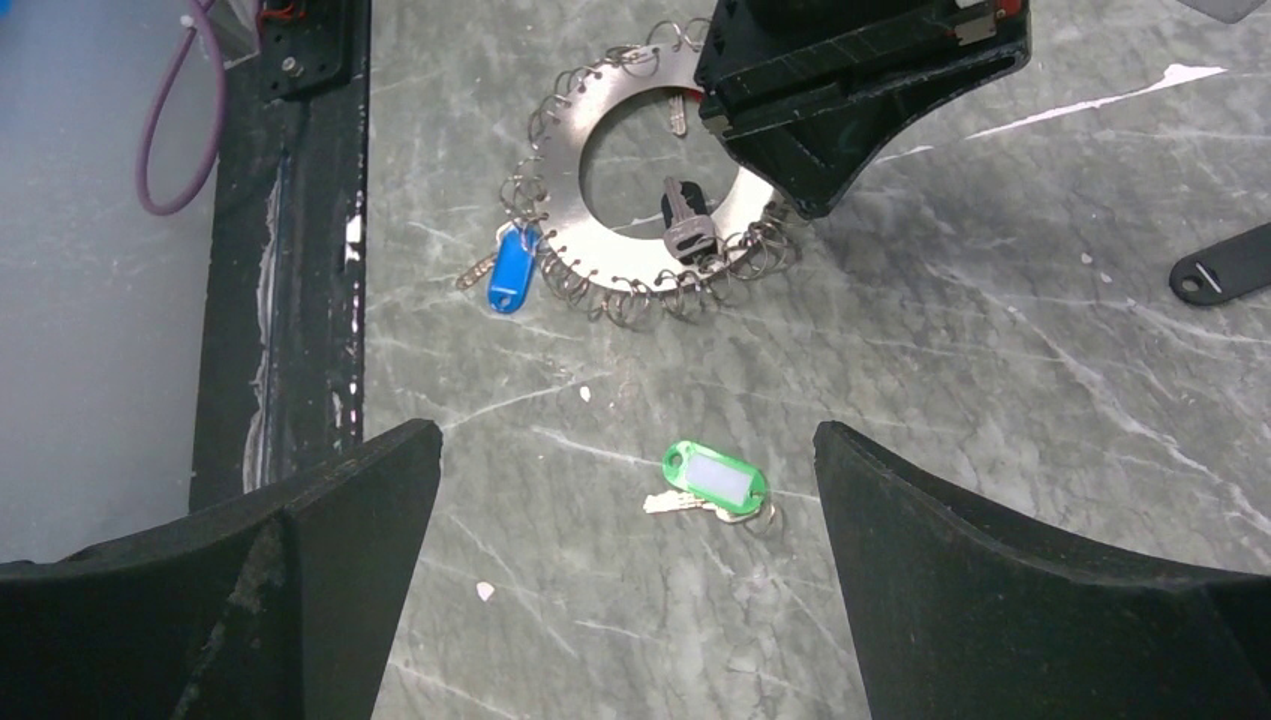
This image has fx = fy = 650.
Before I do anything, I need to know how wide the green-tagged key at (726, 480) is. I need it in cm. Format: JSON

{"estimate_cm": 2.1}

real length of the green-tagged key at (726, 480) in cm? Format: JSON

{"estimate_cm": 4.9}

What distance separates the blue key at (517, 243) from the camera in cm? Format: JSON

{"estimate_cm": 35.2}

